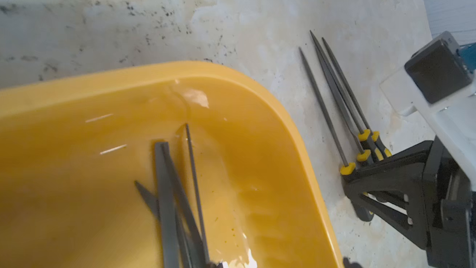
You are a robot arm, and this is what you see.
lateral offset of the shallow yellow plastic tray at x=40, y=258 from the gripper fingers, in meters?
0.091 m to the left
